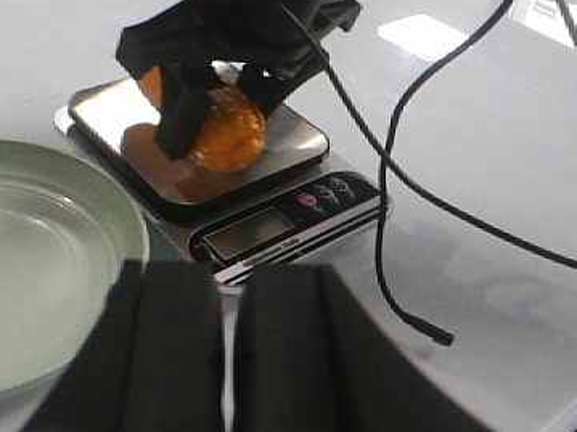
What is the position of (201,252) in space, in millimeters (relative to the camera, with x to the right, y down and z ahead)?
(-49, 21, 445)

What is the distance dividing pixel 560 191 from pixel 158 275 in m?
0.537

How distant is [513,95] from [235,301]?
1.217 ft

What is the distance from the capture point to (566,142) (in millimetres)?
647

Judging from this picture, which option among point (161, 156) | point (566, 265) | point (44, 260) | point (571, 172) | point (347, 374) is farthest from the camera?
point (571, 172)

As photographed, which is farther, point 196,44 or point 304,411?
point 196,44

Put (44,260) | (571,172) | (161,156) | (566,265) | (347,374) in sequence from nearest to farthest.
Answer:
(347,374)
(44,260)
(161,156)
(566,265)
(571,172)

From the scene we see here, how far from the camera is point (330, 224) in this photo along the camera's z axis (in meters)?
0.484

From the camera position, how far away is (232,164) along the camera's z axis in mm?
465

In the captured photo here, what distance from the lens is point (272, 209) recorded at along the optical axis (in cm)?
48.4

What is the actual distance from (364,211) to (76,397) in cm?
42.7

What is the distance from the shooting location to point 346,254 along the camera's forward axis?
1.644 ft

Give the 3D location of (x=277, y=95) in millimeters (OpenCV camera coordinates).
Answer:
(-6, -71, 464)

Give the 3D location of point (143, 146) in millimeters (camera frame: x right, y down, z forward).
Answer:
(-91, -43, 490)

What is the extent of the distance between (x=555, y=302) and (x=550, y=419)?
91mm

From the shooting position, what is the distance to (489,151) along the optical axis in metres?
0.620

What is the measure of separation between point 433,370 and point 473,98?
0.309 meters

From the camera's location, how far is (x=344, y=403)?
80 mm

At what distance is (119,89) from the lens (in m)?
0.535

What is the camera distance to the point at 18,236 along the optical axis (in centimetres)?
45.5

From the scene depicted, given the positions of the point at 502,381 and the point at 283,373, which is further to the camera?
the point at 502,381

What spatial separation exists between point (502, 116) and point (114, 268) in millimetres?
371
